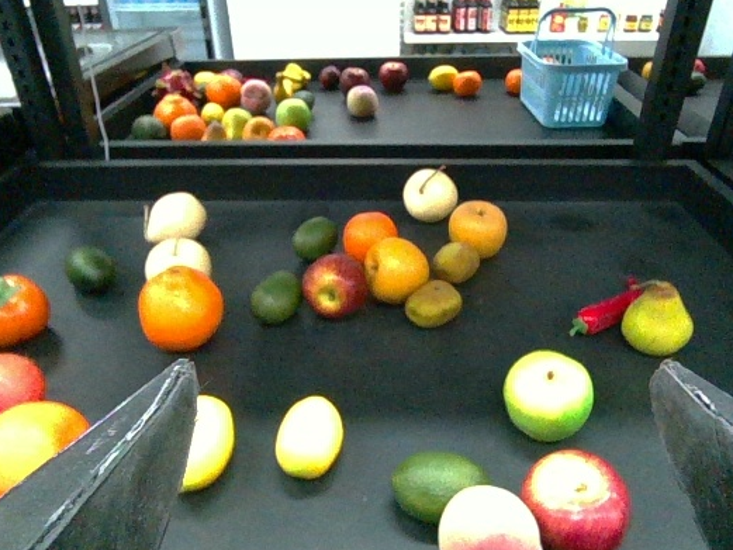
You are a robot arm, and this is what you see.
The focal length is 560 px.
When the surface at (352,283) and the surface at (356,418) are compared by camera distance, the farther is the surface at (352,283).
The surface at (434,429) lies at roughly 570 millimetres from the camera.
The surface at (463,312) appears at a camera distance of 726 millimetres.
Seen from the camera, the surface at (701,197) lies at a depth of 923 millimetres.
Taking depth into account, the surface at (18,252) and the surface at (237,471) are 577 millimetres apart.
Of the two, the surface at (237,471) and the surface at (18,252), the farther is the surface at (18,252).
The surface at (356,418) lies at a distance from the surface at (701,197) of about 722 millimetres.
